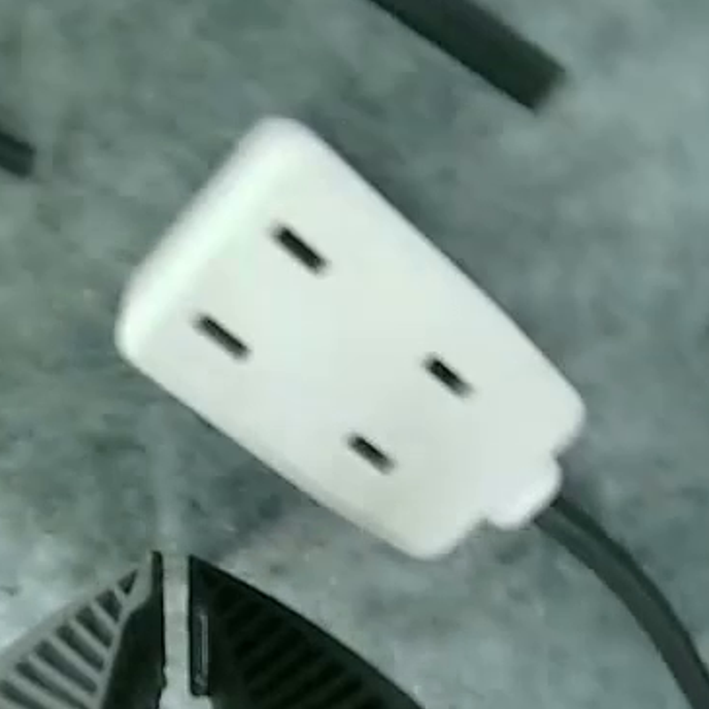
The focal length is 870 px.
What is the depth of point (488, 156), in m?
0.105
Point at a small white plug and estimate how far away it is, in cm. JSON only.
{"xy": [294, 309], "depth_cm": 9.1}
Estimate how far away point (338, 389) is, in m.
0.095
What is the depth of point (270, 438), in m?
0.098
